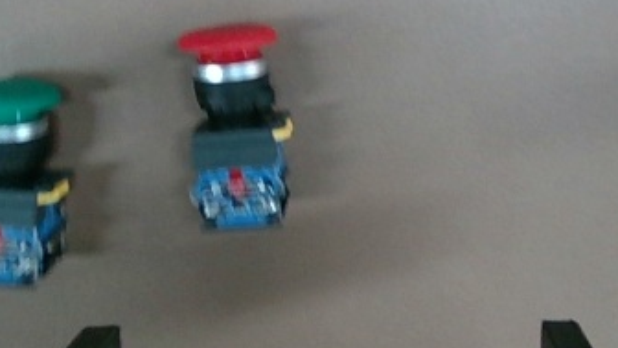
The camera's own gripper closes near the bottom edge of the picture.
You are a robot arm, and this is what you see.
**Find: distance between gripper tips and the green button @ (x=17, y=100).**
Approximately 0.175 m.

